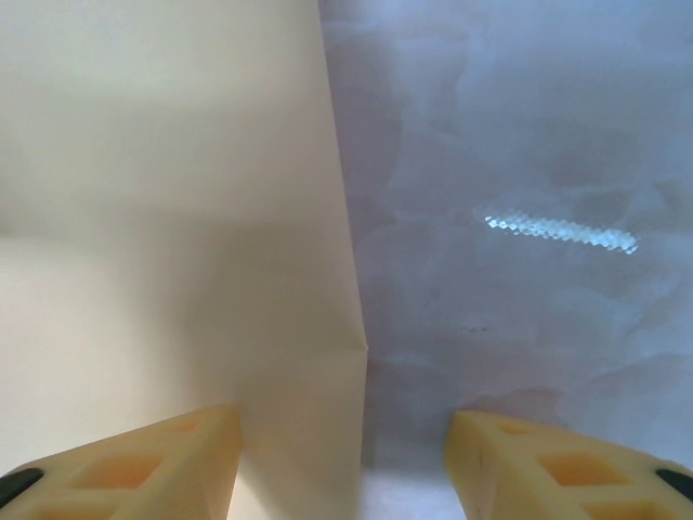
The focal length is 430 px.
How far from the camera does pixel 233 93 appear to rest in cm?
8.0

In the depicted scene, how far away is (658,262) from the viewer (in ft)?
0.260

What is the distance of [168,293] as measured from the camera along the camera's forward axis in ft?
0.293

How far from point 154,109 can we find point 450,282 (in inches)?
2.62

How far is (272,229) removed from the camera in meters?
0.084

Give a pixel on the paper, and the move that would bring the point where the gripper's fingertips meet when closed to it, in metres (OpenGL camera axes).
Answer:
(161, 217), offset (-0.038, 0.045, 0.007)

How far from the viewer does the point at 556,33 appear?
0.073 meters

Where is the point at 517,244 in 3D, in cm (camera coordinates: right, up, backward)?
(3.2, 0.4, -8.1)

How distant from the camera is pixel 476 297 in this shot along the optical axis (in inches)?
3.29

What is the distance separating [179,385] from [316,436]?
32 mm

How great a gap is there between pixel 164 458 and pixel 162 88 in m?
0.066

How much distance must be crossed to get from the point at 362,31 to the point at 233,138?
0.100ft

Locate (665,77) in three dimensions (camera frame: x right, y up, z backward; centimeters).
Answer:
(5.5, 3.2, -7.3)

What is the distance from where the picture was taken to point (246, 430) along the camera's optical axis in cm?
9.4

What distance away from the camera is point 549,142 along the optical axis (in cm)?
7.7
